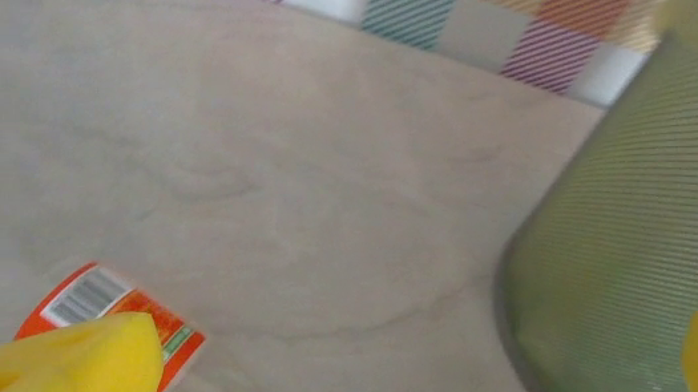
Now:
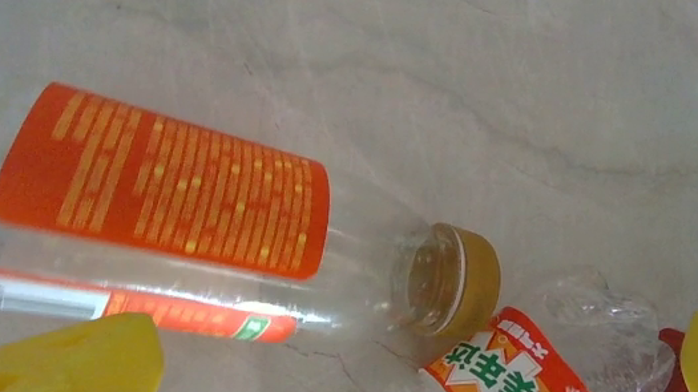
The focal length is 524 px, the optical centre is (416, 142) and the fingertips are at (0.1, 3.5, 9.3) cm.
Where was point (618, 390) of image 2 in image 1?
out of view
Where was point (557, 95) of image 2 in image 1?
[328, 292]
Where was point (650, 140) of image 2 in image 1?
[414, 286]
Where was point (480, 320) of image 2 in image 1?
out of view
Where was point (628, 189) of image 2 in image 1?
[412, 327]
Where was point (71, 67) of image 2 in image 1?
out of view
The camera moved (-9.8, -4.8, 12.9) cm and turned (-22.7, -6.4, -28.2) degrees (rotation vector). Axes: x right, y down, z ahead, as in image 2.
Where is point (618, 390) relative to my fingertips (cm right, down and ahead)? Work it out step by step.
Same point in image 1: out of view, so can't triangulate
Estimated depth ≈ 18.5 cm
Right of the camera = (x − centre x) × depth ÷ focal length = (618 − 416) × 18.5 ÷ 524 = 7.1 cm
Down from the camera = (y − centre y) × depth ÷ focal length = (390 − 142) × 18.5 ÷ 524 = 8.8 cm
Offset = (right, down, depth) − fingertips = (7.1, 8.8, 18.5) − (0.1, 3.5, 9.3) = (7.0, 5.3, 9.2) cm
If I closed now, would that point be between the fingertips? no
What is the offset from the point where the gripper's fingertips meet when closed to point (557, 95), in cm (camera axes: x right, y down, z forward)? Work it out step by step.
Same point in image 1: (328, 292)
Lens distortion: small
With the camera's turn undone = (328, 292) rotated by (22.7, 6.4, 28.2) degrees = (378, 44)
Parallax in x = 378 − 557 = -179 px
Pixels from centre = 378 − 416 = -38 px
Depth = (focal length × move right − pixels from centre × move ahead) ÷ parallax = (524 × (-9.8) − (-38) × 12.9) ÷ (-179) = (-5135.2 − (-490.2)) ÷ (-179) = -4645 ÷ (-179) = 25.9 cm
Right of the camera = (x − centre x) × depth ÷ focal length = (557 − 416) × 25.9 ÷ 524 = 7.0 cm
Down from the camera = (y − centre y) × depth ÷ focal length = (95 − 142) × 25.9 ÷ 524 = -2.3 cm
Offset = (right, down, depth) − fingertips = (7.0, -2.3, 25.9) − (0.1, 3.5, 9.3) = (6.9, -5.8, 16.6) cm
If I closed now, would that point be between the fingertips? no
